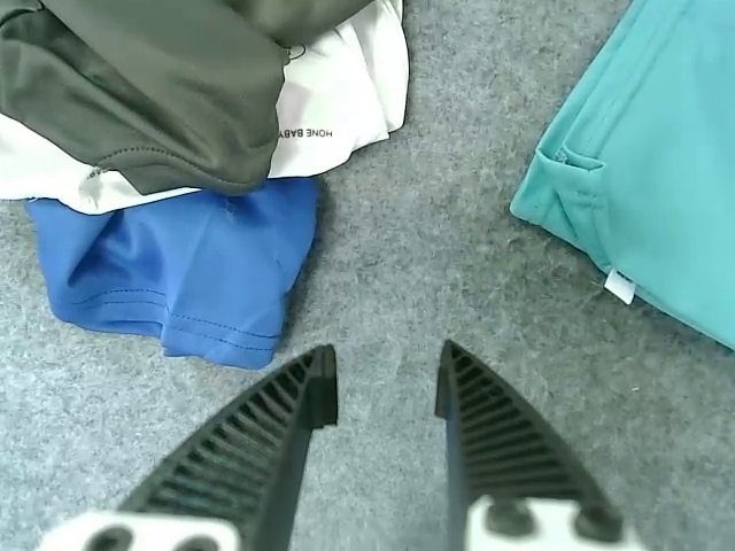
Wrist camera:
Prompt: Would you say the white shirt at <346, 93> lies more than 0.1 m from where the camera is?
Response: yes

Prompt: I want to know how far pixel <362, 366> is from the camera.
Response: approximately 0.265 m

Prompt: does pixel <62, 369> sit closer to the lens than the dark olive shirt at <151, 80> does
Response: no

